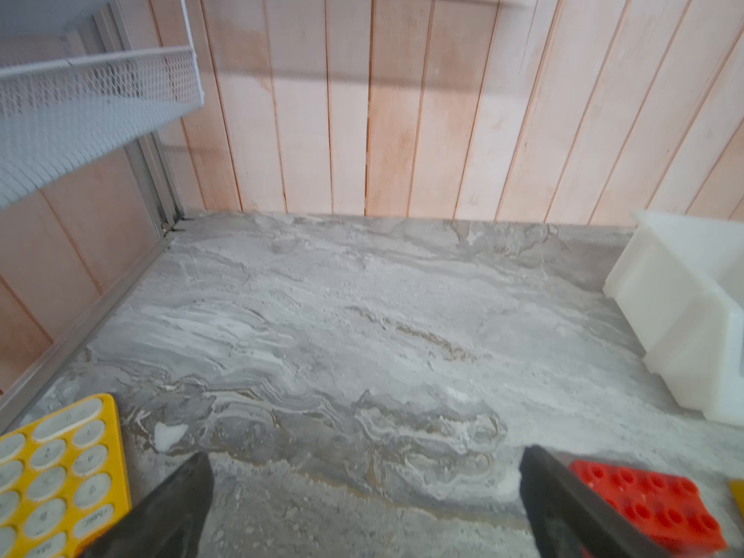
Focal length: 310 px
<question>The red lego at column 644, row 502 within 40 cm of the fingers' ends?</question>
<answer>Yes.</answer>
